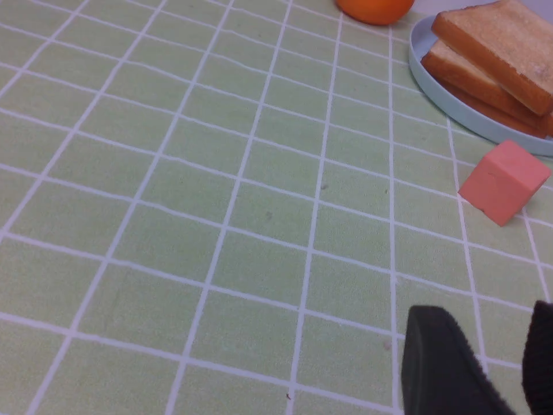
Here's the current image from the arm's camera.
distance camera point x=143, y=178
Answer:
291 millimetres.
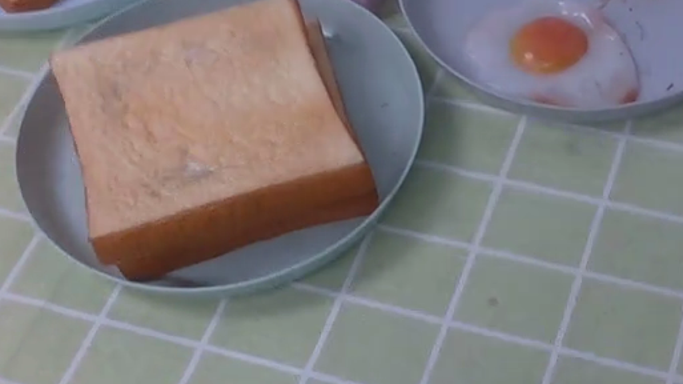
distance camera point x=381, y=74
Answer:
584 millimetres.
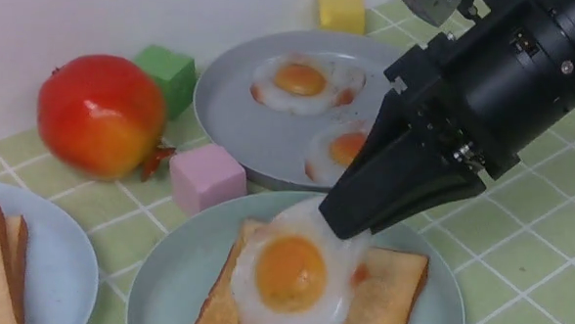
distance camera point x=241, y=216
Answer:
556 millimetres.
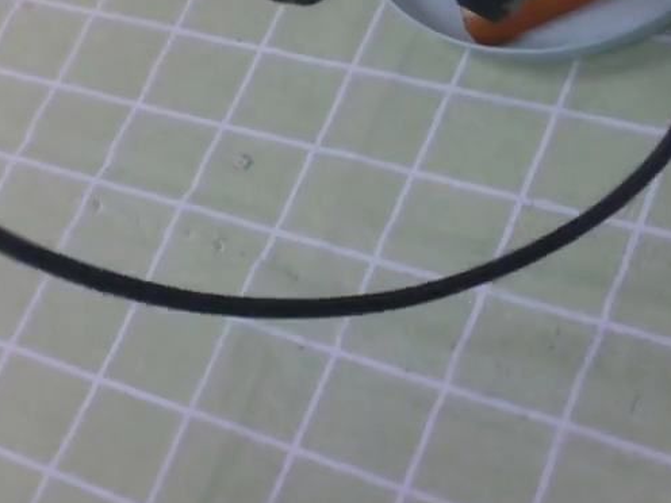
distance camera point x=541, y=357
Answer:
434 millimetres.
